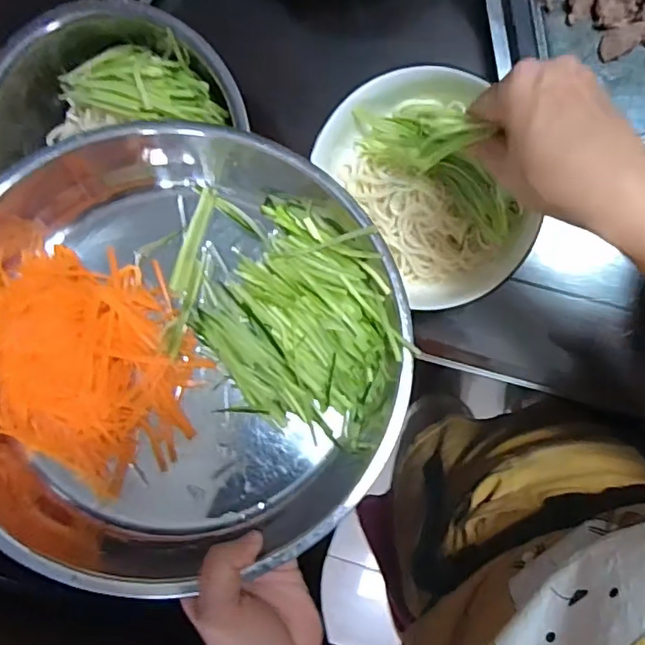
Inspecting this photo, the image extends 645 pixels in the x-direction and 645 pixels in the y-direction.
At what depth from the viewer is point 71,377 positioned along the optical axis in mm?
345

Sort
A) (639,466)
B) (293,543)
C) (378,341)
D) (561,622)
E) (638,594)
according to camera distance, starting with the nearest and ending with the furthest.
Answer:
(638,594) → (561,622) → (293,543) → (378,341) → (639,466)

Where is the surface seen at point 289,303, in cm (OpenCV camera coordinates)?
(-2.0, -1.2, 37.8)

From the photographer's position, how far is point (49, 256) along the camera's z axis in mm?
383

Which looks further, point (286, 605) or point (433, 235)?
point (433, 235)

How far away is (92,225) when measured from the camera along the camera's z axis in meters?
0.394

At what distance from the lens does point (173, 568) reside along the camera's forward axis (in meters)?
0.379

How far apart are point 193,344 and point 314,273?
9.4 cm

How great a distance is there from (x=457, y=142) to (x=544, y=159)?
110 mm

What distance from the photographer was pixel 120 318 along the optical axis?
0.367 m

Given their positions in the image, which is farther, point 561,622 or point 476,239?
point 476,239

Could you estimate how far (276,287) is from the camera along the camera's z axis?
38.2 cm

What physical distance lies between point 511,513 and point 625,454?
0.113 m

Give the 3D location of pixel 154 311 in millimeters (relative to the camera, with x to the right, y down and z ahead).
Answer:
(-109, -6, 387)

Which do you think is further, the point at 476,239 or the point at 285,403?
the point at 476,239

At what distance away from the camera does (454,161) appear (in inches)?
15.89

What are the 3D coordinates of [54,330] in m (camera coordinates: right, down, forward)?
(-0.155, 0.006, 0.348)

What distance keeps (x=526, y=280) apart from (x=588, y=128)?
23.7 cm

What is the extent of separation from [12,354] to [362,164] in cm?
27.9

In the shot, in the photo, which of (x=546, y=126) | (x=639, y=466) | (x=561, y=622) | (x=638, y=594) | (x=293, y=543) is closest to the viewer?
(x=638, y=594)

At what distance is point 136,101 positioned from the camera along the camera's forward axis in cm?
46.1

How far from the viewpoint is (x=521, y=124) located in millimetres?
283

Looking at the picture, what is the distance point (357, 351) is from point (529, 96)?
0.596ft
